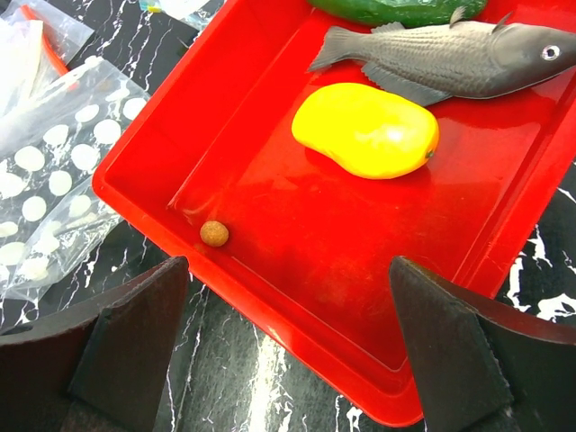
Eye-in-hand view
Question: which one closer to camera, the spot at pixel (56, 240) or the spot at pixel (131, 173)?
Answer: The spot at pixel (131, 173)

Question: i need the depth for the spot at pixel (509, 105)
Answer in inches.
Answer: 10.9in

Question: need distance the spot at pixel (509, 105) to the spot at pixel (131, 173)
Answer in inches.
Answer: 12.4in

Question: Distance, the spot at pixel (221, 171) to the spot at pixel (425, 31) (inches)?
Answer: 8.5in

